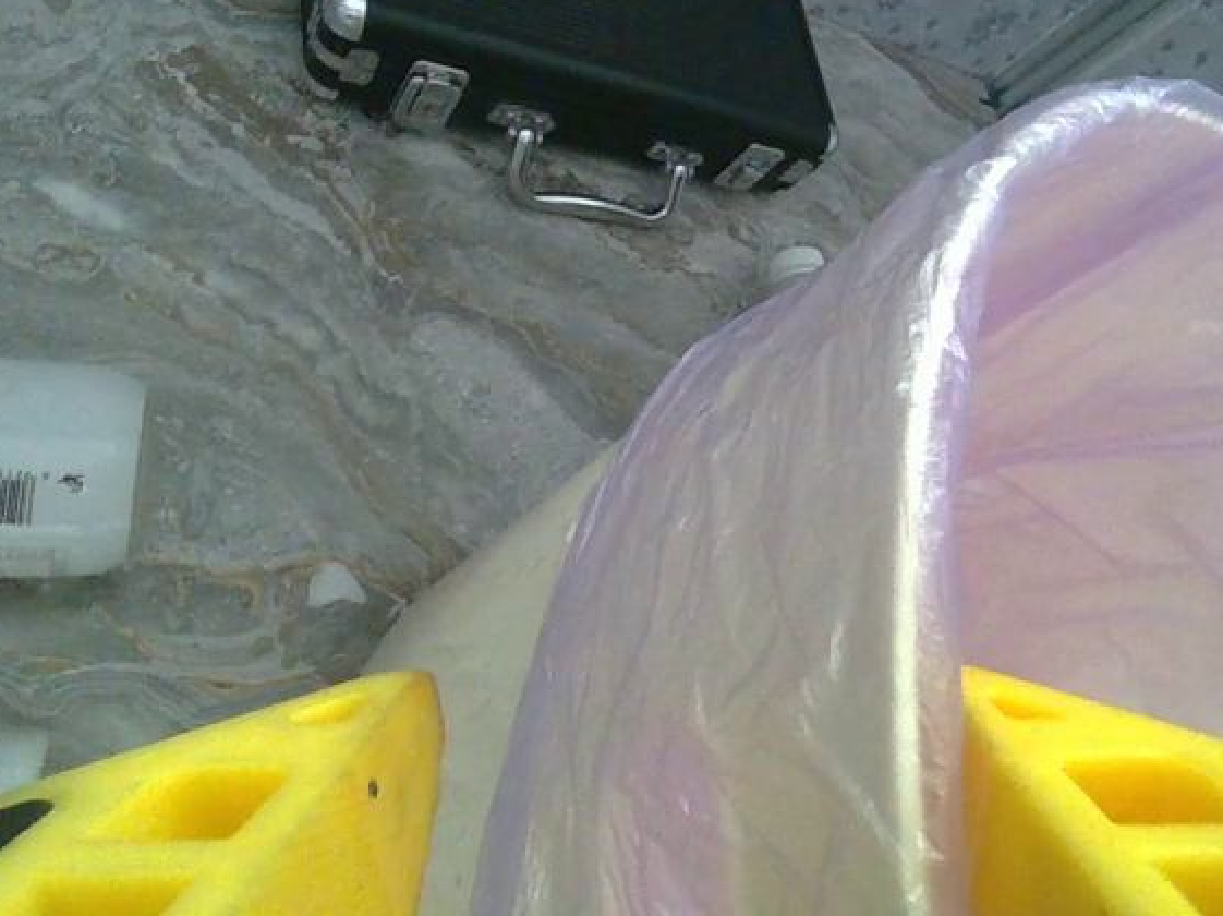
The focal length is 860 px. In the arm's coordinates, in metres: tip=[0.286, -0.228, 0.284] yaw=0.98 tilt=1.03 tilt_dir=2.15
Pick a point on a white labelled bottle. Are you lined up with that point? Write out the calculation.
White labelled bottle: pixel (38, 469)
Where the gripper would land, going straight down: (670, 715)
Offset right in the image ≈ -0.082 m
Offset up in the image ≈ 0.077 m
Image right, in the arm's axes = (cos(yaw), sin(yaw)) = (cos(0.98), sin(0.98)) = (0.557, 0.830)
Image up, in the arm's axes = (-sin(yaw), cos(yaw)) = (-0.830, 0.557)
Move = offset right × image right + offset up × image up = -0.082 × (0.557, 0.830) + 0.077 × (-0.830, 0.557) = (-0.110, -0.025) m
New position = tip + move = (0.286, -0.228) + (-0.110, -0.025) = (0.176, -0.253) m
Distance to move = √((-0.110)² + (-0.025)²) = 0.113 m
Lined up (within 0.02 m)? 0.113 ≥ 0.02, so no
